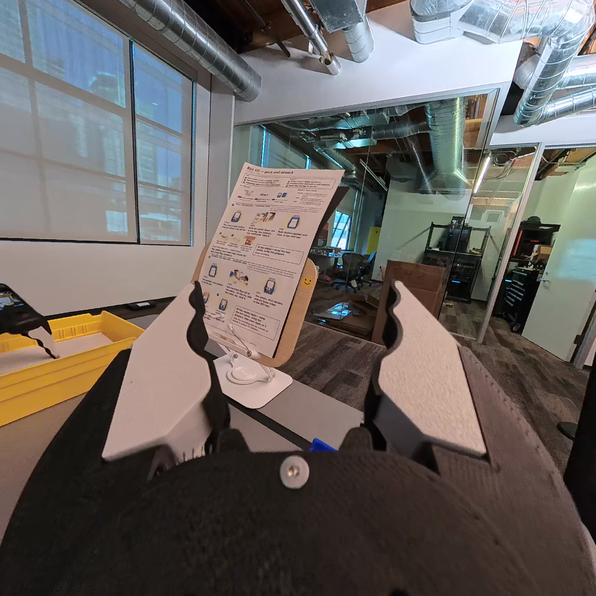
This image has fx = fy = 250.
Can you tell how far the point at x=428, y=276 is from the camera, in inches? 96.9
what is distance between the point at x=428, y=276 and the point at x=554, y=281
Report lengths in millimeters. 2426
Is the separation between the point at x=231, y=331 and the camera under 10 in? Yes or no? no
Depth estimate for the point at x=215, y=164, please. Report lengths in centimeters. 343.2
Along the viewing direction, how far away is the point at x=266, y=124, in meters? 4.241
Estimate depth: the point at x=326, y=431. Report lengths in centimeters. 51.2
